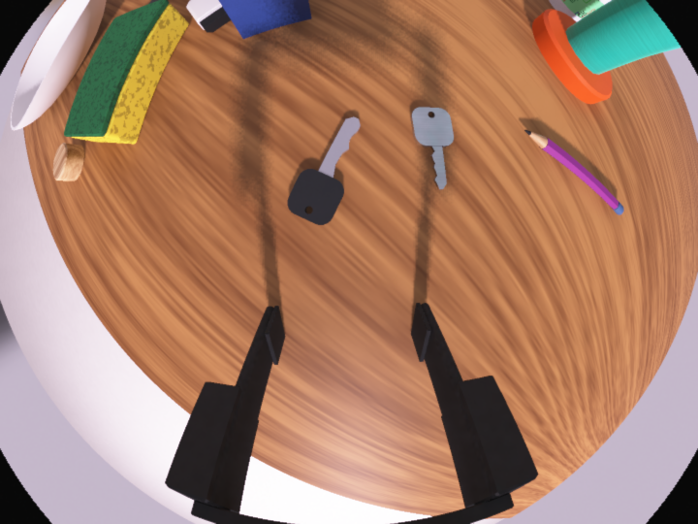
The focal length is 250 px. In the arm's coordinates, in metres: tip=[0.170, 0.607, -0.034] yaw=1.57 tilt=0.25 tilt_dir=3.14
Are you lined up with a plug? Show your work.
Plug: at (211, 22)
Where the gripper would land: (347, 319)
Gap right in the image ~ -0.083 m
Gap up in the image ~ 0.190 m
Image right, in the arm's axes = (cos(yaw), sin(yaw)) = (cos(1.57), sin(1.57)) = (0.001, 1.000)
Image up, in the arm's axes = (-sin(yaw), cos(yaw)) = (-1.000, 0.001)
Move = gap right * image right + gap up * image up = -0.083 * (0.001, 1.000) + 0.190 * (-1.000, 0.001) = (-0.190, -0.083) m
New position = tip + move = (0.170, 0.607) + (-0.190, -0.083) = (-0.020, 0.524) m
Distance to move = sqrt((-0.190)**2 + (-0.083)**2) = 0.207 m
Lined up (within 0.02 m)? 0.207 >= 0.02, so no
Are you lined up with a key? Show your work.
Key: at (323, 181)
Where the gripper would land: (347, 319)
Gap right in the image ~ -0.011 m
Gap up in the image ~ 0.074 m
Image right, in the arm's axes = (cos(yaw), sin(yaw)) = (cos(1.57), sin(1.57)) = (0.001, 1.000)
Image up, in the arm's axes = (-sin(yaw), cos(yaw)) = (-1.000, 0.001)
Move = gap right * image right + gap up * image up = -0.011 * (0.001, 1.000) + 0.074 * (-1.000, 0.001) = (-0.074, -0.011) m
New position = tip + move = (0.170, 0.607) + (-0.074, -0.011) = (0.096, 0.596) m
Distance to move = sqrt((-0.074)**2 + (-0.011)**2) = 0.075 m
Lined up (within 0.02 m)? 0.075 >= 0.02, so no
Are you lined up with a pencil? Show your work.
Pencil: at (577, 170)
Where the gripper would land: (347, 319)
Gap right in the image ~ 0.160 m
Gap up in the image ~ 0.096 m
Image right, in the arm's axes = (cos(yaw), sin(yaw)) = (cos(1.57), sin(1.57)) = (0.001, 1.000)
Image up, in the arm's axes = (-sin(yaw), cos(yaw)) = (-1.000, 0.001)
Move = gap right * image right + gap up * image up = 0.160 * (0.001, 1.000) + 0.096 * (-1.000, 0.001) = (-0.096, 0.160) m
New position = tip + move = (0.170, 0.607) + (-0.096, 0.160) = (0.074, 0.767) m
Distance to move = sqrt((-0.096)**2 + 0.160**2) = 0.187 m
Lined up (within 0.02 m)? 0.187 >= 0.02, so no
